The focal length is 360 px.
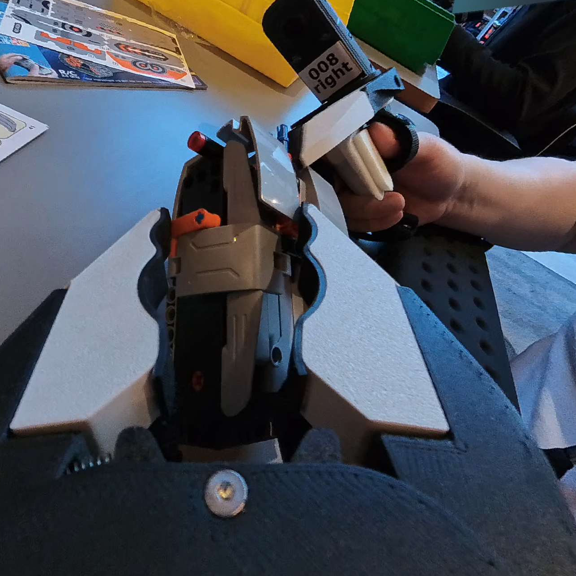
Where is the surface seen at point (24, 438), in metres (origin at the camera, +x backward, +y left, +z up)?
(-0.059, 0.045, -0.025)

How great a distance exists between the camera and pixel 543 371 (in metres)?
0.31

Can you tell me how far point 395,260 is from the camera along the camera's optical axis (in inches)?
11.16

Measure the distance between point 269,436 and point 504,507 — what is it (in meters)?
0.07

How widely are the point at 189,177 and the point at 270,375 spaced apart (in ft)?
0.28

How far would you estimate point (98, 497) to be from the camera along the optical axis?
0.05 metres

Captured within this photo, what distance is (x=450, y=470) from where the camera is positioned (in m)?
0.07

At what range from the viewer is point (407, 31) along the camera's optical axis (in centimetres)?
70.6

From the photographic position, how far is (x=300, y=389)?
0.08 metres

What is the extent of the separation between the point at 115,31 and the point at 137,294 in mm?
393

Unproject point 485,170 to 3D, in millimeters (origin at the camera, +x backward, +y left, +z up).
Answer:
(-318, -161, 101)

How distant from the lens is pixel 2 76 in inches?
8.64

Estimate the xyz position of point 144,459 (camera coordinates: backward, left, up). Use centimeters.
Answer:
(-5.8, 2.3, -2.7)

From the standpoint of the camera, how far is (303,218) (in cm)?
12.4

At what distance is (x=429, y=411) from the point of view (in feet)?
0.24

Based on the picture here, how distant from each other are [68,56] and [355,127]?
268 mm

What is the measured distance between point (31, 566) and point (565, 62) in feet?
4.05
